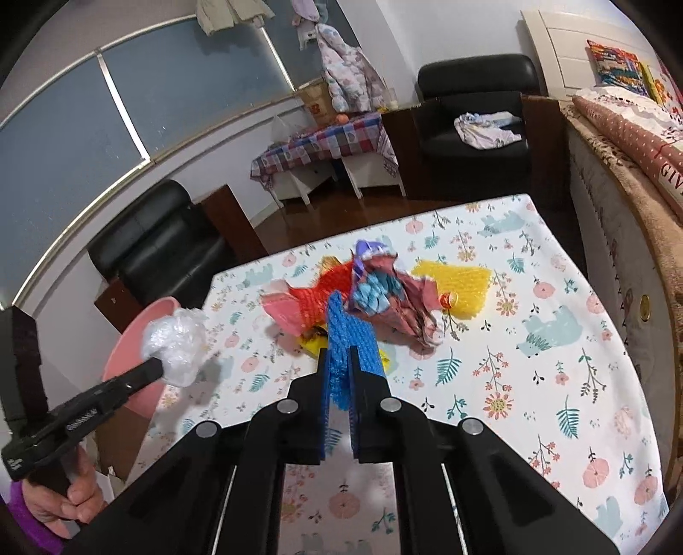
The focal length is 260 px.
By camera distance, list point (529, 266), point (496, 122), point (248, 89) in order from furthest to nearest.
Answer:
point (248, 89) → point (496, 122) → point (529, 266)

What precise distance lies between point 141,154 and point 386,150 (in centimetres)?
163.6

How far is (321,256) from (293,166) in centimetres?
167.5

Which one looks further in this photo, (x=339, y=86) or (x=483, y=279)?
(x=339, y=86)

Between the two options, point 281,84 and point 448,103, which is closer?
point 448,103

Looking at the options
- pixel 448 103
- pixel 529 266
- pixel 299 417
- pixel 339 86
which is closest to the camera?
pixel 299 417

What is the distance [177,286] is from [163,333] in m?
1.077

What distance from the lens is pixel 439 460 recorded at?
53 mm

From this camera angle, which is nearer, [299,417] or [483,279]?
[299,417]

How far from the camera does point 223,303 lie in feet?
1.230

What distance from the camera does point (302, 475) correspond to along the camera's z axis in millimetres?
157

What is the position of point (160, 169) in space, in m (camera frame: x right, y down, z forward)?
(-1.249, -0.839, 1.377)

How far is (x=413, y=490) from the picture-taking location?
4.5 cm

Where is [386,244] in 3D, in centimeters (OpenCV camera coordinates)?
(5.9, -5.6, 32.1)

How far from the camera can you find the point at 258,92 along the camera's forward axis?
1.789 m

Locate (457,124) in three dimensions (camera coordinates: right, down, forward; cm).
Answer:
(59.6, -83.1, 103.5)

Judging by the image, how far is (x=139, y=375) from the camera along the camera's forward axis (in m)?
0.152

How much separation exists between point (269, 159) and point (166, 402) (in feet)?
6.486

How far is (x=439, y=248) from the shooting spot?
0.286m

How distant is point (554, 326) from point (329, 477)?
0.684 ft

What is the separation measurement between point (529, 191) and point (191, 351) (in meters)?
1.289

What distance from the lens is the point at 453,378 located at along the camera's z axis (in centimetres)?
17.4

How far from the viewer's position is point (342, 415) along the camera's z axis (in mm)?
187
